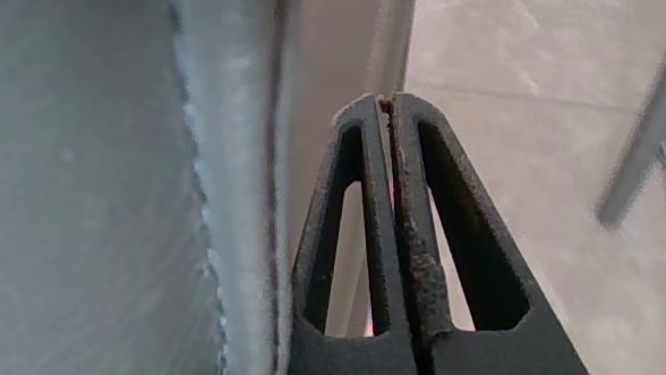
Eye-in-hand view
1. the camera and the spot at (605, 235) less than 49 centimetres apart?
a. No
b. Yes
a
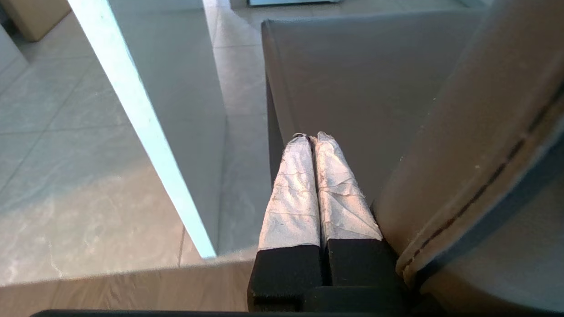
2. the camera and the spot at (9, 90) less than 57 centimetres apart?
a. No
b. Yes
a
